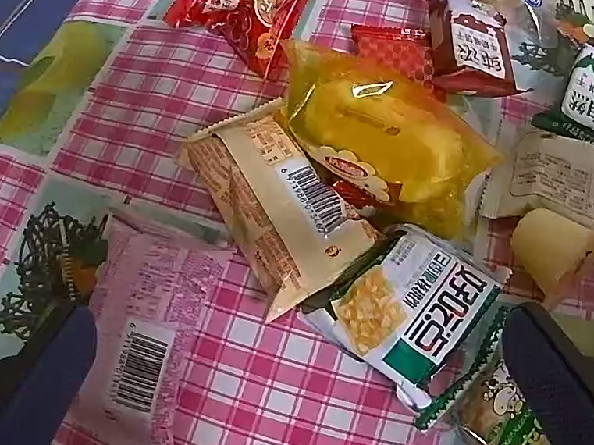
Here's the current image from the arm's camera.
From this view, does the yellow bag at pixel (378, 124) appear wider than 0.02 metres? yes
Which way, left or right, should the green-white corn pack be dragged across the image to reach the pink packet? left
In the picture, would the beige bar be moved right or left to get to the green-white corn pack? right
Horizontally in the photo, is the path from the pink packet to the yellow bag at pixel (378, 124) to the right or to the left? right
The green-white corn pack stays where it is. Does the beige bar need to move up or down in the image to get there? down
